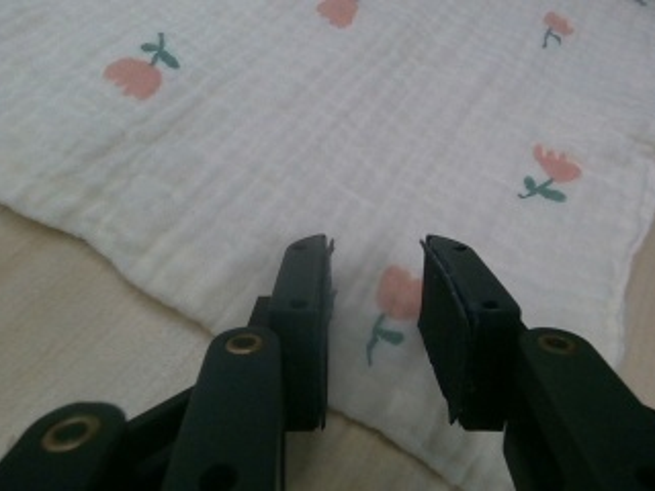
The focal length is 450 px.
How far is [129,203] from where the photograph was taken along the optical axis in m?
0.133

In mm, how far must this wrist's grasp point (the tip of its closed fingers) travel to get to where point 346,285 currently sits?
23

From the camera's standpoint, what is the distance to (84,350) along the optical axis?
0.375 ft

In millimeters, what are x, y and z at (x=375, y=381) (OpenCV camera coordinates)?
(13, 38, 122)

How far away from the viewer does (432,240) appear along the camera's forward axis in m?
0.103

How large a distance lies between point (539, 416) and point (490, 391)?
15mm

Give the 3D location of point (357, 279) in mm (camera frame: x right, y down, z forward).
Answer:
(9, 10, 137)

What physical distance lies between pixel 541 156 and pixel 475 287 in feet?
0.391

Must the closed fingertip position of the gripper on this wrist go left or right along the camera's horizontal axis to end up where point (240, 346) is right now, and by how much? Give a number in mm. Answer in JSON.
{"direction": "left", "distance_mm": 25}

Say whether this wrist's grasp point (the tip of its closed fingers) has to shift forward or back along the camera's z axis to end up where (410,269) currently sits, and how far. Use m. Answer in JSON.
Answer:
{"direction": "forward", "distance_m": 0.027}

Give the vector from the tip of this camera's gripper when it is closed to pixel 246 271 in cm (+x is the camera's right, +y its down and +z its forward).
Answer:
(-3.5, 0.0, 1.6)

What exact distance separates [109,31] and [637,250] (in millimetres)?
212

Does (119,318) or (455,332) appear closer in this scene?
(455,332)

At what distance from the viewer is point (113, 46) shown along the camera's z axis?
0.521 feet

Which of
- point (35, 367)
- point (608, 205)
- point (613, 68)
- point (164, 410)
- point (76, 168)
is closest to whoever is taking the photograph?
point (164, 410)

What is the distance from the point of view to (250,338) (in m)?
0.071

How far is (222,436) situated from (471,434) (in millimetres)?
82

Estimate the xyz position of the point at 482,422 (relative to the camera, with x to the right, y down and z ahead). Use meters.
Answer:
(0.027, 0.031, 0.077)

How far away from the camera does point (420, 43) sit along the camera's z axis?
19.2 cm

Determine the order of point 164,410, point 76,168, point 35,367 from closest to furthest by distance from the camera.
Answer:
point 164,410
point 35,367
point 76,168

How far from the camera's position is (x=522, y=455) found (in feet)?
0.225

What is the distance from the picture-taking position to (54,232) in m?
0.126

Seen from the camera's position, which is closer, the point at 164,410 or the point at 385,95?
the point at 164,410

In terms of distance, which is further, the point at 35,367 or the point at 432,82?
the point at 432,82

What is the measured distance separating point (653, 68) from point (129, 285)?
0.261 m

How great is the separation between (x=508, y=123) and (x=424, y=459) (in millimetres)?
134

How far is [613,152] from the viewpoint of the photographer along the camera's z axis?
0.185m
